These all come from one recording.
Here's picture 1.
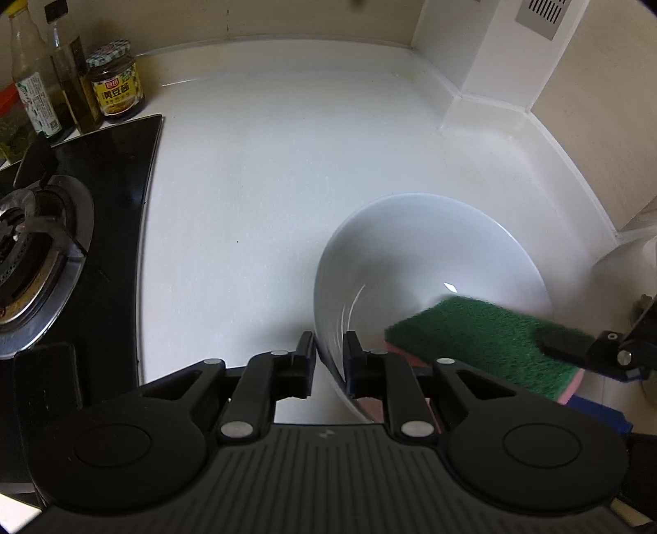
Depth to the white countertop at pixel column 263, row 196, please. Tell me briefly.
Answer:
Depth: 25.5 centimeters.
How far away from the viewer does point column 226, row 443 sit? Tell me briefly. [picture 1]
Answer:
Approximately 5.6 centimeters.
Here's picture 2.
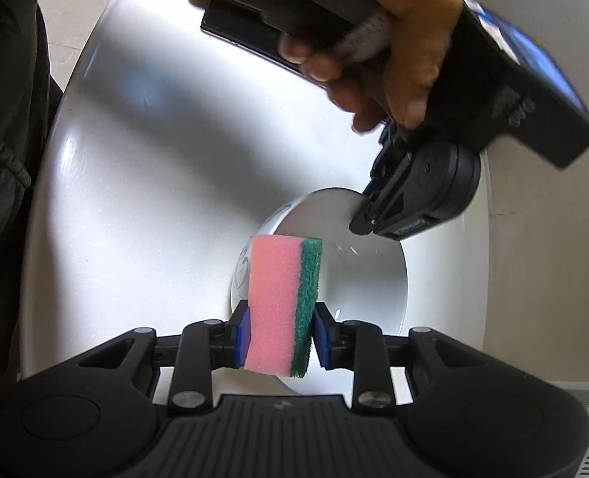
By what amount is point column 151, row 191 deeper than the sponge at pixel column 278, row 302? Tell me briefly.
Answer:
7.2 centimeters.
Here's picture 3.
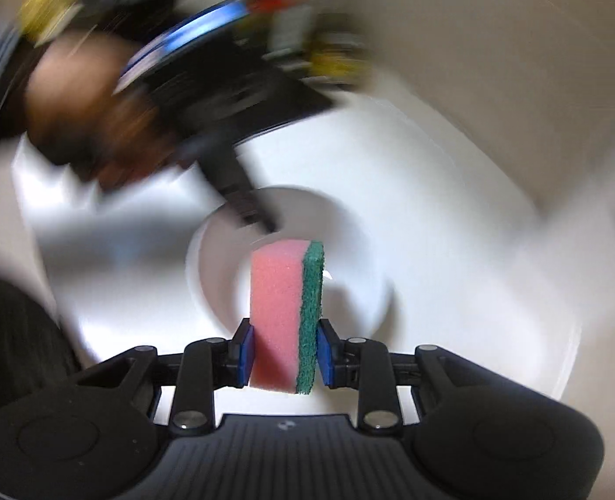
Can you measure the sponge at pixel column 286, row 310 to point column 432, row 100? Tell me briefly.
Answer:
Estimated: 47.4 centimeters.
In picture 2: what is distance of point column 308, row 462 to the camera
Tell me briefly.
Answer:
It's roughly 4.2 centimeters from the lens.
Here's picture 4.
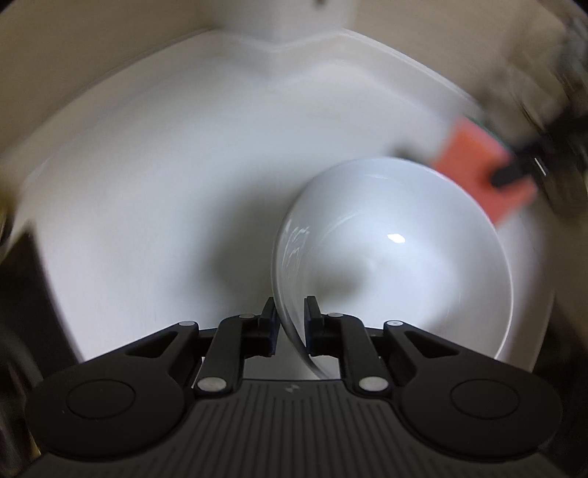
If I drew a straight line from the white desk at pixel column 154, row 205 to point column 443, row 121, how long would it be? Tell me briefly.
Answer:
Roughly 38.5 centimeters.
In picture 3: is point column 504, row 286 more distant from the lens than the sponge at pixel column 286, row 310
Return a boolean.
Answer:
True
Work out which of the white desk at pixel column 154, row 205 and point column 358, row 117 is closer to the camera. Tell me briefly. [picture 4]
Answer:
It's the white desk at pixel column 154, row 205.
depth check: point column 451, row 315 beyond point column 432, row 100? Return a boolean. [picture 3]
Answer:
False
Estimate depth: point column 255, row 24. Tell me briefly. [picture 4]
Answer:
I'd estimate 27.4 centimeters.
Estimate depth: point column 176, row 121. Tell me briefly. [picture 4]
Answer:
Around 30.0 centimeters.
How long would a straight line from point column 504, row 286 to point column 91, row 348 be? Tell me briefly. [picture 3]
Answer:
About 47.5 centimeters.
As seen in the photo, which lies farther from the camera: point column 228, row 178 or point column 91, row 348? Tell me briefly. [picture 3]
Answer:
Point column 91, row 348 is more distant.
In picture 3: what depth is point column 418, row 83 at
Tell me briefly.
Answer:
About 46.2 centimeters from the camera.
